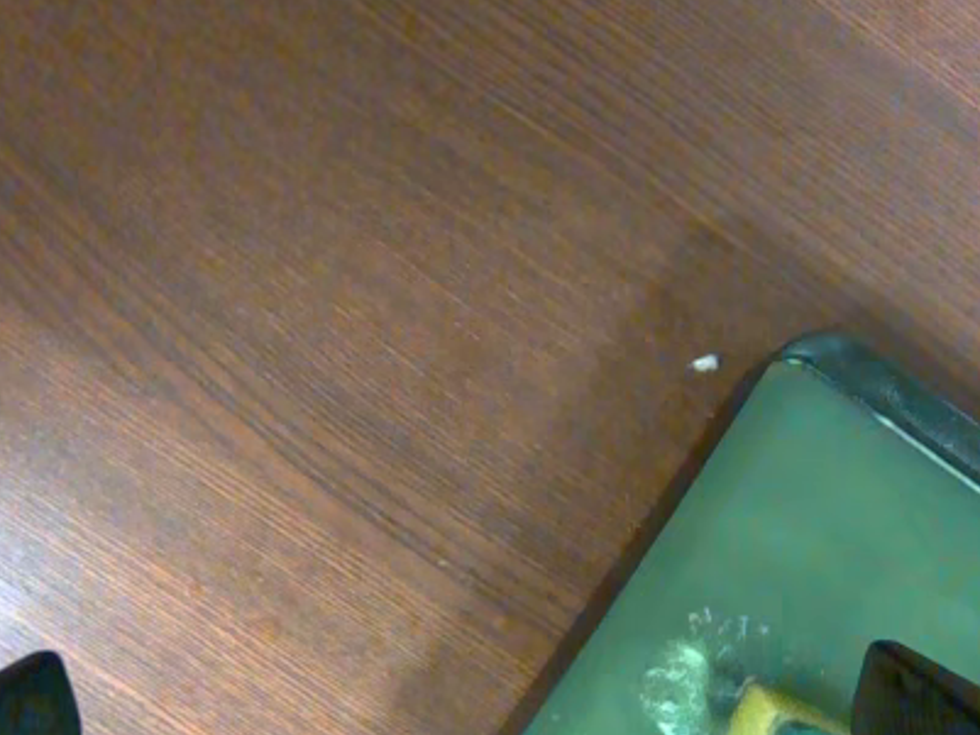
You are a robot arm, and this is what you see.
Question: Please report the left/right offset of the yellow sponge @ (766, 711) from the gripper.
Answer: right: 10.9 centimeters

Question: Robot self-check: advance 8.1 centimeters in gripper direction; still short of the yellow sponge @ (766, 711)? Return a boolean.
Answer: true

Question: Compute the up-down displacement of the yellow sponge @ (766, 711) from the gripper's pointing axis in the gripper's own frame.
Answer: down: 15.5 centimeters

